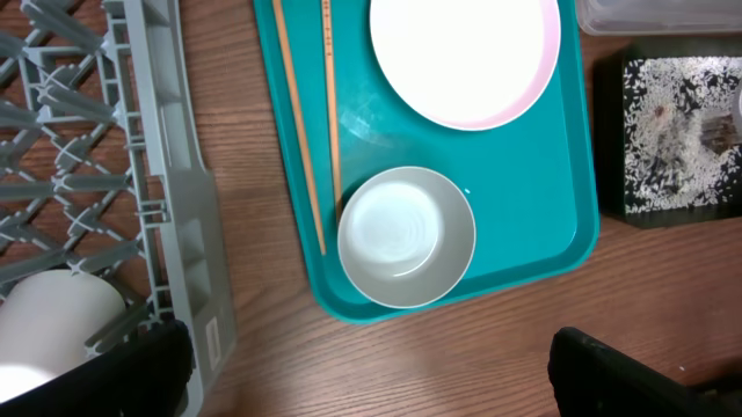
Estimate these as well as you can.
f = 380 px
<question>How do I reposition the tool tip sideways and up or down so it's aimed at the dish rack at [151, 79] in centimetres? Leave out the unit. Use signs: + is right and up.</question>
<answer>[-13.1, 4.4]</answer>
<question>The small cup at [408, 229] — depth in centimetres? Leave out the unit.</question>
<answer>36.0</answer>
<question>left shift needed to align gripper with the small cup at [408, 229]?</question>
<answer>no</answer>
<question>what's the forward distance to the dish rack at [151, 79] from the fingertips along the gripper's pointing direction
Give it in centimetres. Leave out the unit.</question>
<answer>16.2</answer>
